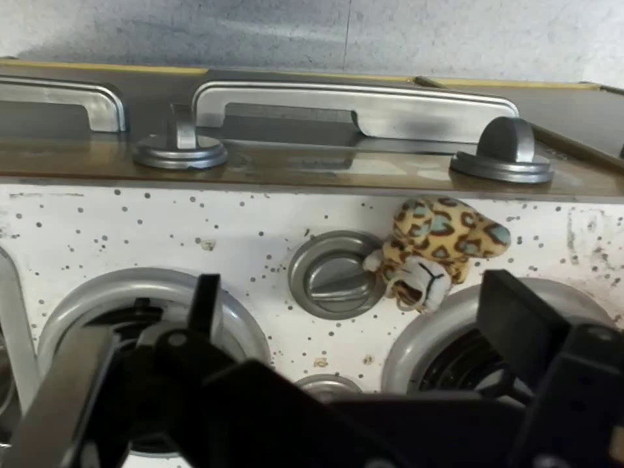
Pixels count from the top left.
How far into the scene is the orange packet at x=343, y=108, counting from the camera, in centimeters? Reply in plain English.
The camera can't see the orange packet from here.
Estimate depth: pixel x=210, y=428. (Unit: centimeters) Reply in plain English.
Somewhere near 9.0 centimeters.
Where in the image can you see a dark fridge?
The camera can't see the dark fridge from here.
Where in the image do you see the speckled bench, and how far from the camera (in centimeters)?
x=238, y=227, 24.2 centimeters
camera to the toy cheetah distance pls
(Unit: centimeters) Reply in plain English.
Maybe 22.0 centimeters.
